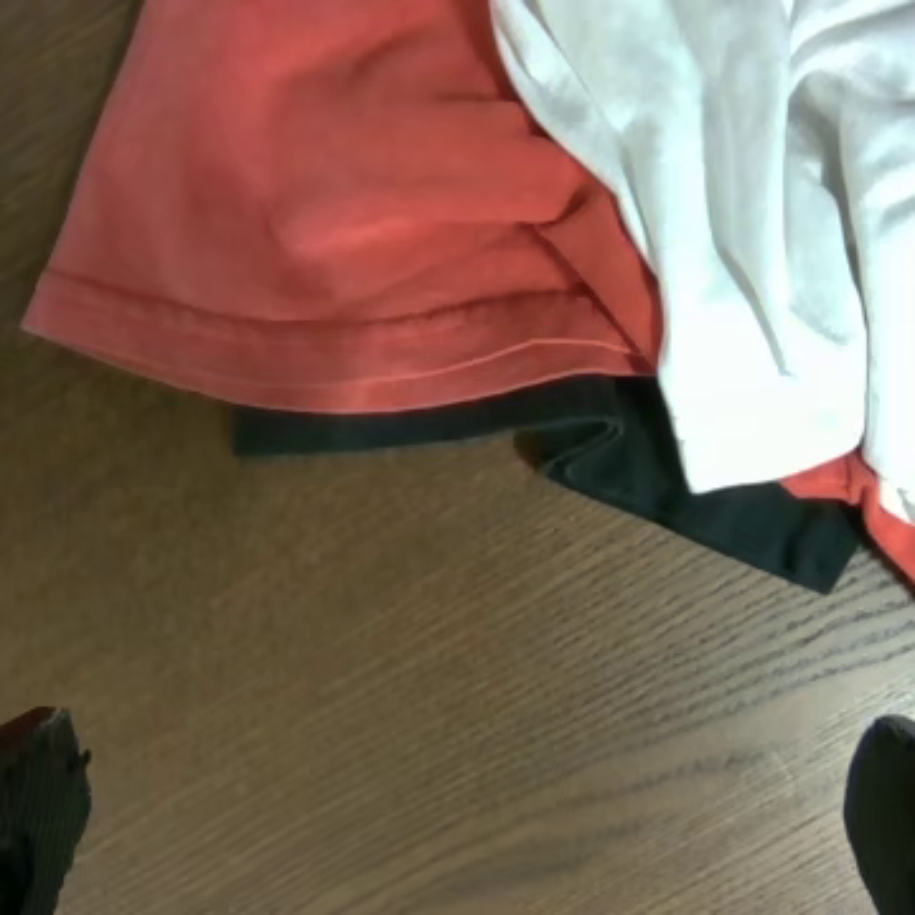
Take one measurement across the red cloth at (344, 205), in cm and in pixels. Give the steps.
Real size ≈ 13.0 cm
Opposite edges: (72, 205), (613, 205)
Size in the image = 613 - 72 = 541 px
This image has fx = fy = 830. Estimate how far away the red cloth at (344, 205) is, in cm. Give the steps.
Distance = focal length · real size / size in the image = 830 · 13.0 / 541 = 19.9 cm
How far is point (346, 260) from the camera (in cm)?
19.7
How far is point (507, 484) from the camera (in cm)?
20.7
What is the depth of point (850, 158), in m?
0.17
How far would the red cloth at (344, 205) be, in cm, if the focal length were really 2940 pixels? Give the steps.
Distance = focal length · real size / size in the image = 2940 · 13.0 / 541 = 70.6 cm
